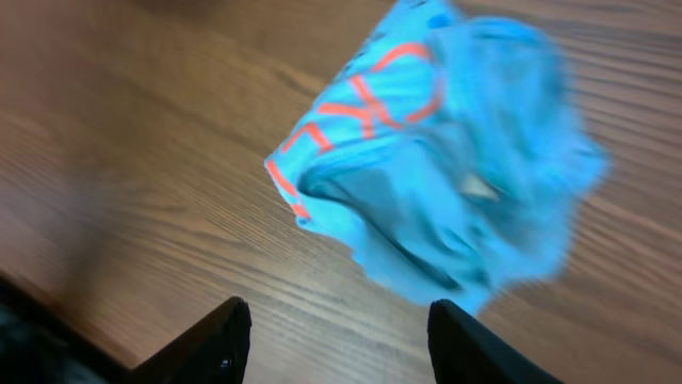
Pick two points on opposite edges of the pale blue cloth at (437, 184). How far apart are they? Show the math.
Actual size ≈ 21.7 cm
Opposite edges: (365, 272), (553, 45)
Size in the image = √((553 - 365)² + (272 - 45)²) = 295 px
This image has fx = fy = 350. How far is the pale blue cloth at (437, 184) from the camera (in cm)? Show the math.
Depth = focal length × actual size / size in the image = 350 × 21.7 / 295 = 25.7 cm
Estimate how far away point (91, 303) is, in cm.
39.4
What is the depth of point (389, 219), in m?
0.27
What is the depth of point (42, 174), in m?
0.40
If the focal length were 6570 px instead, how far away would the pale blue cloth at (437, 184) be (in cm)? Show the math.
Depth = focal length × actual size / size in the image = 6570 × 21.7 / 295 = 483.3 cm
